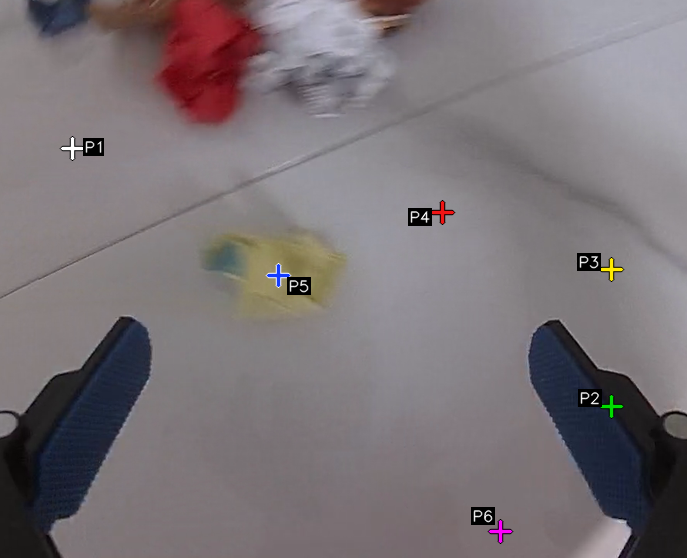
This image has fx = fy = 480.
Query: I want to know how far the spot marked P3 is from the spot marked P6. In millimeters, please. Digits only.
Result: 141
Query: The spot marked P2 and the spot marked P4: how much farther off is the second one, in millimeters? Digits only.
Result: 147
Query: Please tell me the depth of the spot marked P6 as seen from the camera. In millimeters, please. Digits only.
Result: 187
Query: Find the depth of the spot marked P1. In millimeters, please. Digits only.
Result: 224
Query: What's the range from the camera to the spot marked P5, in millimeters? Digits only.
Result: 184
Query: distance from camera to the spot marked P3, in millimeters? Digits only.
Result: 221
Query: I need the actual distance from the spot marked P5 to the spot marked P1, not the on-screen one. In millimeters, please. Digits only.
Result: 147
